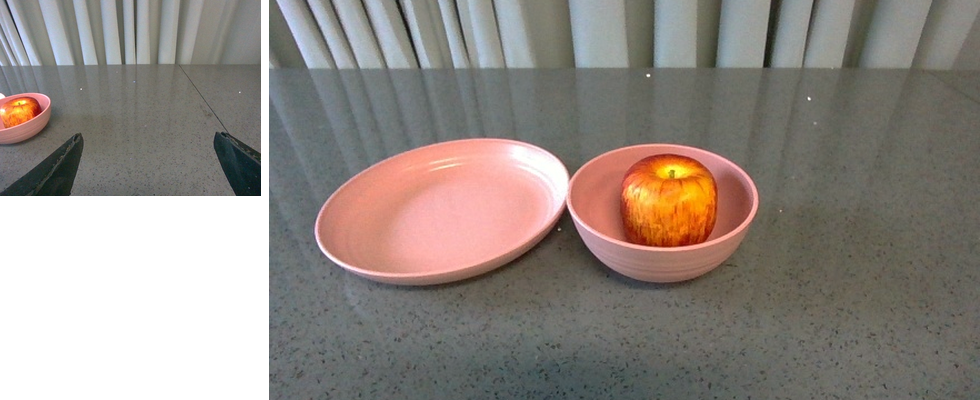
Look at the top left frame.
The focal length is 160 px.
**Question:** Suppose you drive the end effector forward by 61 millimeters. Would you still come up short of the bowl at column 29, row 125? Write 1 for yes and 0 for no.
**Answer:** 1

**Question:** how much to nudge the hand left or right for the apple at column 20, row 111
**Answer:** Looks like 214 millimeters to the left.

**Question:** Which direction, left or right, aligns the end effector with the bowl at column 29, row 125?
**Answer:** Left, I think.

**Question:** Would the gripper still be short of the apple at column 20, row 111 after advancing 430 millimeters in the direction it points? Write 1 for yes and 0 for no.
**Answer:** 0

